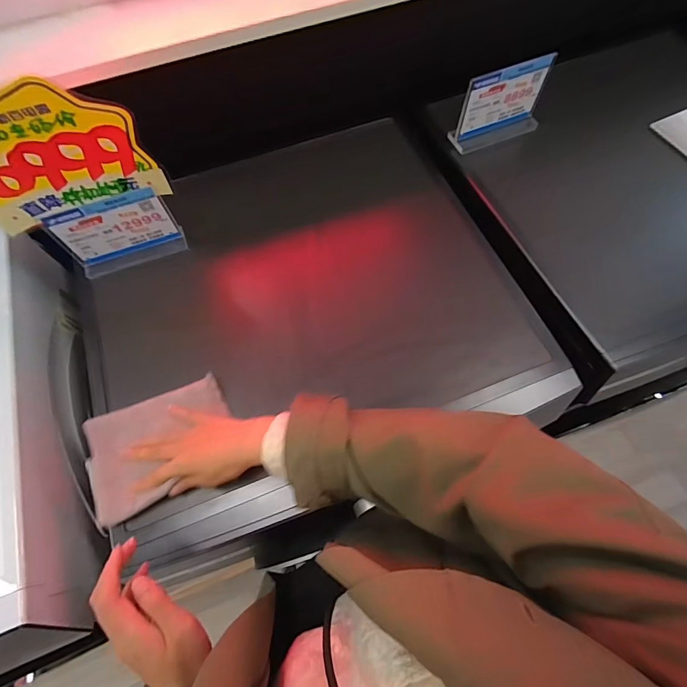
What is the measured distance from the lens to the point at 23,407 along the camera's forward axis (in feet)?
1.555

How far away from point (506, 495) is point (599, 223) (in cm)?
67.6

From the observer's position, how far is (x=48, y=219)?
493mm

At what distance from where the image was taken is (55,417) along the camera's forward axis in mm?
532

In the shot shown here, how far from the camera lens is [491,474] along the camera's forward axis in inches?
10.27

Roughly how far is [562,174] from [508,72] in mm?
255

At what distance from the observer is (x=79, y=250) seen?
549 mm

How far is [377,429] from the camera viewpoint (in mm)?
340

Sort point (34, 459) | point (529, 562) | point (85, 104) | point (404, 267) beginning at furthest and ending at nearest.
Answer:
point (404, 267)
point (34, 459)
point (85, 104)
point (529, 562)

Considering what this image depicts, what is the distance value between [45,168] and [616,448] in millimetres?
1747

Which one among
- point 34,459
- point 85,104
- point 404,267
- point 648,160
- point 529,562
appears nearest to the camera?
point 529,562

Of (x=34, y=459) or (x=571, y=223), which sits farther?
(x=571, y=223)

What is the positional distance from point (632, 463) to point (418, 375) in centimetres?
133.9

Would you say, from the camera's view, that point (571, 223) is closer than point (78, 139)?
No

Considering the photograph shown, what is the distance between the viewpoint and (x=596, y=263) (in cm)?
72.7

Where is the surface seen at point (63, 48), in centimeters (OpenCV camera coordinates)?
(-40.2, -42.4, 56.1)

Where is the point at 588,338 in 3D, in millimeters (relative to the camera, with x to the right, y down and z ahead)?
(327, -7, 520)

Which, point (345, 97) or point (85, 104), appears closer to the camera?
point (85, 104)

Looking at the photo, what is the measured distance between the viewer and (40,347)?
553mm

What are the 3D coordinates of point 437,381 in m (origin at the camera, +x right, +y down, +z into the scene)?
(0.128, 0.052, 0.528)

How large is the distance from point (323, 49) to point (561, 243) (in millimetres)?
570

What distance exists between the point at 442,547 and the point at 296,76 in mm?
775

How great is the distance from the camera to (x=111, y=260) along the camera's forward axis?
1.910 feet
